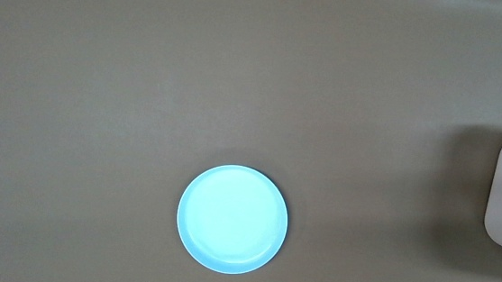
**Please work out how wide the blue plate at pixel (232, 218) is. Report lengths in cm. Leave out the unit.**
18.7

